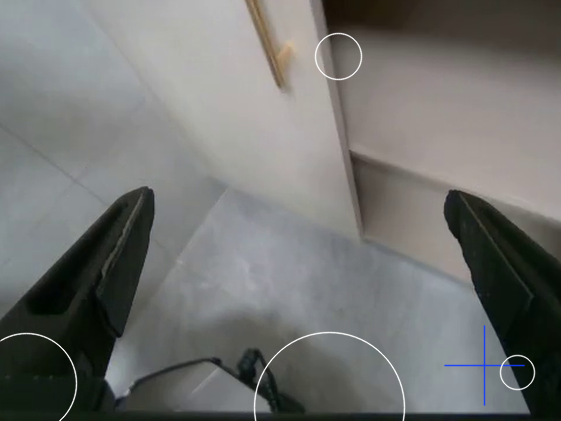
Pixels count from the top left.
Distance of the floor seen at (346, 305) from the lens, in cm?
84.2
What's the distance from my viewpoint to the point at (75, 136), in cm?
65.8
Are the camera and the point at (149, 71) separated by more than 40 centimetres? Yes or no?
yes
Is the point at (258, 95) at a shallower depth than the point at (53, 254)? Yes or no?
yes
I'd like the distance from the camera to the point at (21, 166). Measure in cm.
60.5
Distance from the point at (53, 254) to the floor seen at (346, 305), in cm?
59.7
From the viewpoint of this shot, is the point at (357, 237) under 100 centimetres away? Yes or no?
yes
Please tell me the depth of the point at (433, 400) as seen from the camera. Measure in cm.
71.3
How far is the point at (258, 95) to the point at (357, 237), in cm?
36.9
